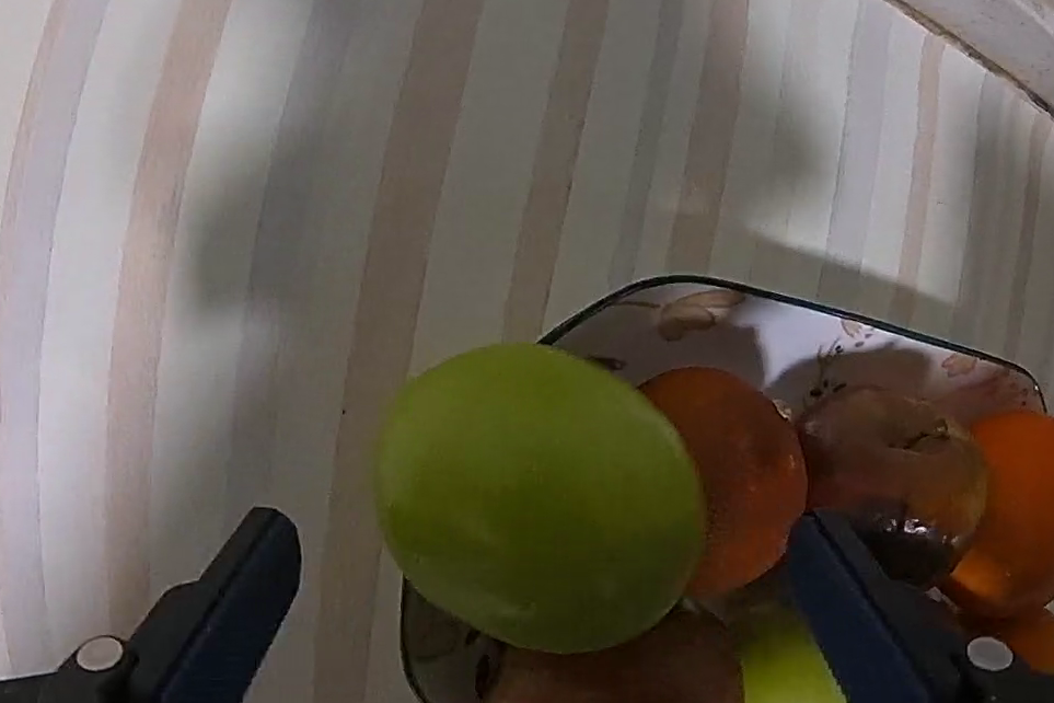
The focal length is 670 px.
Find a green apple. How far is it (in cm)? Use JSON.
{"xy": [537, 498], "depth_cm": 10.0}
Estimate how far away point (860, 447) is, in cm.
15.5
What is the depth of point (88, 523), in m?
0.147
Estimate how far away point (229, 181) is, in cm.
15.0
